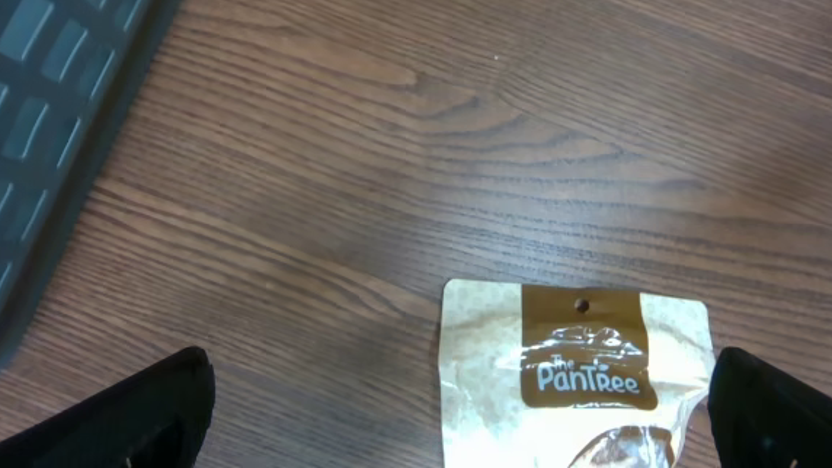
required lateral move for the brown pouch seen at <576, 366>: right
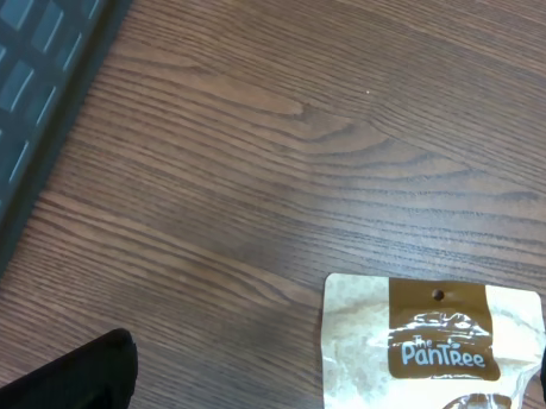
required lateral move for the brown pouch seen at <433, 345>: right
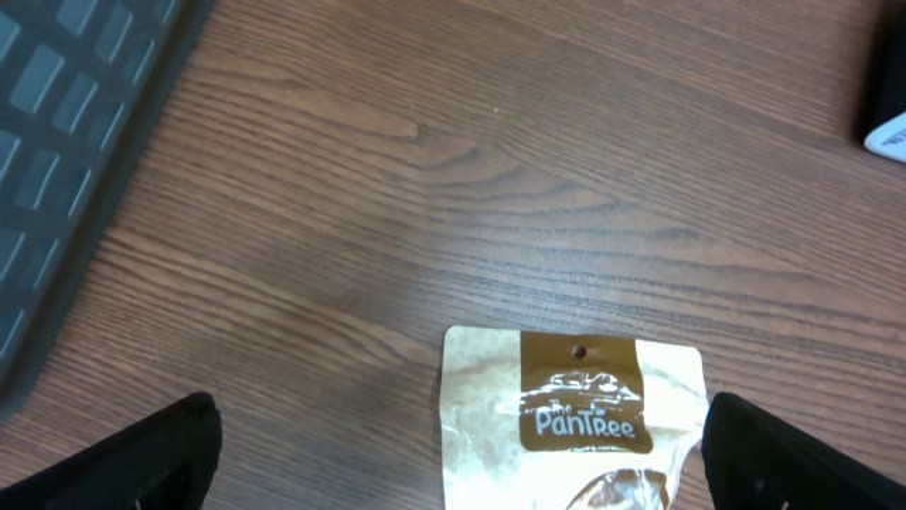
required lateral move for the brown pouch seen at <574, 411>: right
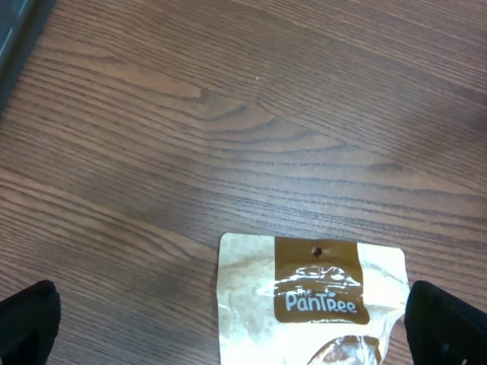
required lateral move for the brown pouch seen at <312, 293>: right
